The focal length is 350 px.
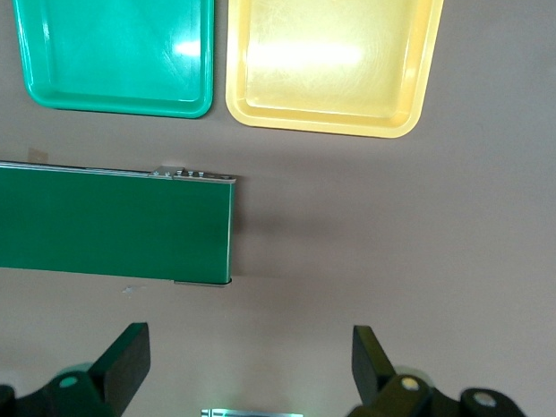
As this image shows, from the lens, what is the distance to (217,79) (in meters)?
0.480

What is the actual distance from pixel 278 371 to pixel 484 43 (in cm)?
61.8

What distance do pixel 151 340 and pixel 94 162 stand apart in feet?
1.067

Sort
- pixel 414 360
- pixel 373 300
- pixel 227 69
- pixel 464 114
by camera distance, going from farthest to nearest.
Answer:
pixel 414 360 → pixel 373 300 → pixel 464 114 → pixel 227 69

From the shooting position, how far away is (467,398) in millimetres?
97

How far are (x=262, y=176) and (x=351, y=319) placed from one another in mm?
294

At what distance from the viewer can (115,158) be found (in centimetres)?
51.7

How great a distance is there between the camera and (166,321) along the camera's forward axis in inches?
23.80

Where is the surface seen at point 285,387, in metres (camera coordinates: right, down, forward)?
(0.014, 0.335, 0.647)

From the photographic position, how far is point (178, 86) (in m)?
0.483

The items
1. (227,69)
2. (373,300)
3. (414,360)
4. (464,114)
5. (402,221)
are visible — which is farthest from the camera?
(414,360)

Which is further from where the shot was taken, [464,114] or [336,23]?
[464,114]

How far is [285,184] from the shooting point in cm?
52.6

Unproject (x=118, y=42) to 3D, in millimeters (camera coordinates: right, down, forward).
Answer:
(-216, -226, 466)

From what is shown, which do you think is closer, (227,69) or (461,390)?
(227,69)

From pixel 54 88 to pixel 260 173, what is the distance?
0.314 metres

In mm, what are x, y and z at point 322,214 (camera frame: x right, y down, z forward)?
(70, 9, 540)

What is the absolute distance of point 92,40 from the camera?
1.530 feet

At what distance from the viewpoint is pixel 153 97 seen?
1.600 feet

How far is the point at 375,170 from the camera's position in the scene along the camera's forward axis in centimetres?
51.8

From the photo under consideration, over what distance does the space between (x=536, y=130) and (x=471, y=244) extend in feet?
0.629

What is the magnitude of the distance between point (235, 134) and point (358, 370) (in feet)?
1.365

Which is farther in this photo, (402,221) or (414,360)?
(414,360)
